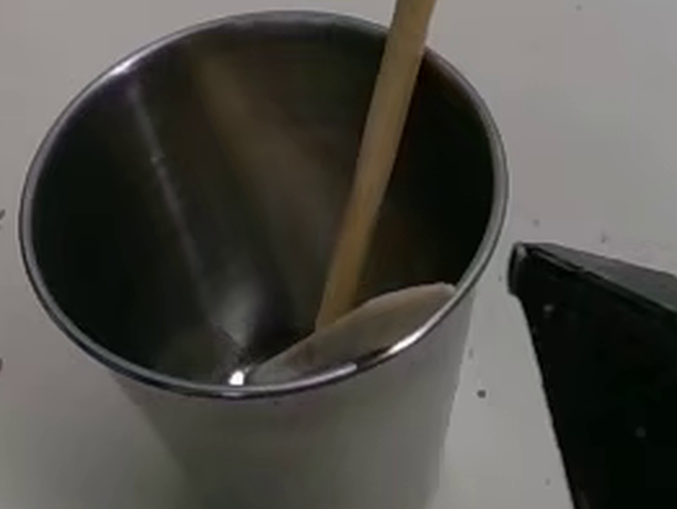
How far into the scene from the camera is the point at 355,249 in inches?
6.37

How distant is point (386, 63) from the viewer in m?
0.149

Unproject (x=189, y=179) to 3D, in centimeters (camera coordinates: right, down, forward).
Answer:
(-2.5, -1.3, 17.2)

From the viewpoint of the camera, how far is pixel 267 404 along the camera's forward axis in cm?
12.9

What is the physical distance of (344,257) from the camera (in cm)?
16.2

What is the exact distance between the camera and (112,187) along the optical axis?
6.32 inches

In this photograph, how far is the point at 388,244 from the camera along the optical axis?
16.9cm

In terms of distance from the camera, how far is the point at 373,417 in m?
0.141

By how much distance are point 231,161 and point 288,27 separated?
2.6 centimetres

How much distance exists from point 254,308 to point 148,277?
1.09 inches

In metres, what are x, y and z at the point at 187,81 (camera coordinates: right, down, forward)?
(-0.024, -0.028, 0.162)

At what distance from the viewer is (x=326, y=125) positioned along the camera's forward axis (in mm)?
169

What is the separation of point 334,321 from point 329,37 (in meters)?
0.044

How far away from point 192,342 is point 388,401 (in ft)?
0.196

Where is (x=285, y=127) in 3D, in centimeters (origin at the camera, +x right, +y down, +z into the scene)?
(-0.9, -2.1, 17.0)

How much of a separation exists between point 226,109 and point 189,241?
2.6cm

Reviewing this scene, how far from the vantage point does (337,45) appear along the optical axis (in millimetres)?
159

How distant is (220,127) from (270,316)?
0.044 metres
